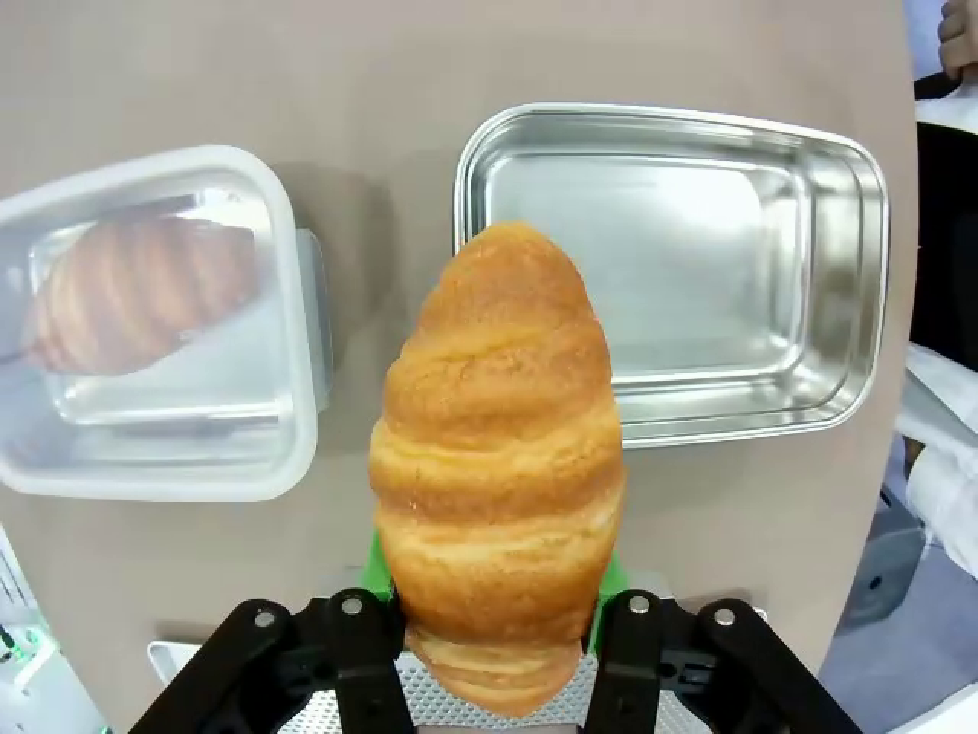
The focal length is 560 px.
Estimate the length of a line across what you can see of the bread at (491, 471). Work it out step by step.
True size ≈ 5.1 cm
Edges: (371, 482), (622, 461)
Apparent size = √((622 − 371)² + (482 − 461)²) = 252 px
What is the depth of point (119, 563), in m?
0.28
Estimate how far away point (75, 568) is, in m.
0.28
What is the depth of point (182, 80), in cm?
20.5
